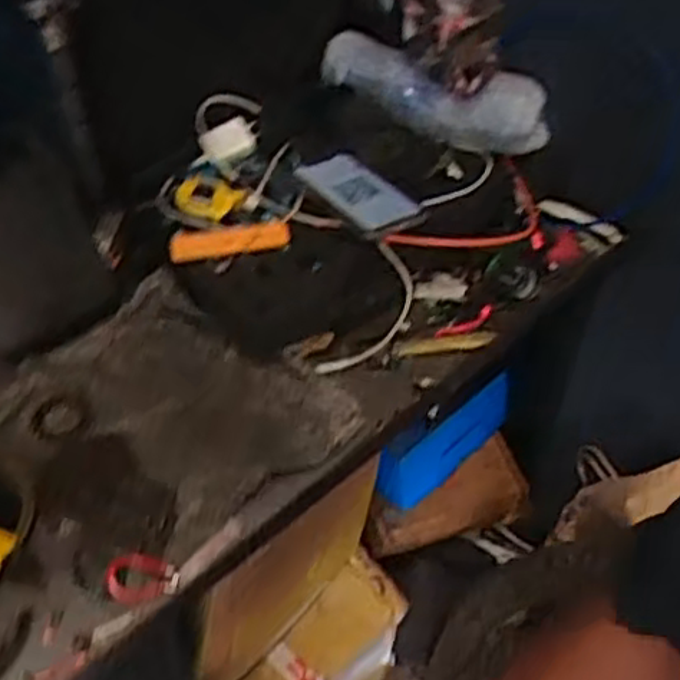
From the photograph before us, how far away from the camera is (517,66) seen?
89.7cm

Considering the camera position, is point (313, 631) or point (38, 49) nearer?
point (38, 49)

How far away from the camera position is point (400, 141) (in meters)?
0.94

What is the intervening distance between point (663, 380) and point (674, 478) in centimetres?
15.3

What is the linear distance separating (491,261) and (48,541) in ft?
1.61

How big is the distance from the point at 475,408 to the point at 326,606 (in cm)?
31.1

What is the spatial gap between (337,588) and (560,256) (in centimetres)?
48.1

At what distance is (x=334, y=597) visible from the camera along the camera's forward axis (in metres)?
1.07

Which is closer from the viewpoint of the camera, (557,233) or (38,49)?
(38,49)

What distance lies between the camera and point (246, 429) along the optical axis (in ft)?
2.52

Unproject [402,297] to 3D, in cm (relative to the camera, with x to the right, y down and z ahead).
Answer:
(5.9, -4.0, 84.0)

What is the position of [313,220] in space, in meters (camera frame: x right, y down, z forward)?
(-0.027, -0.120, 0.887)

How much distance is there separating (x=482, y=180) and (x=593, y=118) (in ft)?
0.48

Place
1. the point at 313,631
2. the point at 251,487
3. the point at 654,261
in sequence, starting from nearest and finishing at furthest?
the point at 251,487 → the point at 654,261 → the point at 313,631

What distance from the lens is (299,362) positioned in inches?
32.68

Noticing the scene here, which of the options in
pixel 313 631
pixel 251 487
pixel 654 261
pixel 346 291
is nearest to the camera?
pixel 251 487

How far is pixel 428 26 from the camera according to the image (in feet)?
3.03

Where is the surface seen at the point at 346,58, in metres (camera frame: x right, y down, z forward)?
(0.007, -0.306, 0.970)

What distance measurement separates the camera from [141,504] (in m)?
0.69

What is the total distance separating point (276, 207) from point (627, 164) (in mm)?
370

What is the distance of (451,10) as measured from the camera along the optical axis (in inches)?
35.58

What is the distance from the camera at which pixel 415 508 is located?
1156mm

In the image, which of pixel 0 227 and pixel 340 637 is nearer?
pixel 0 227
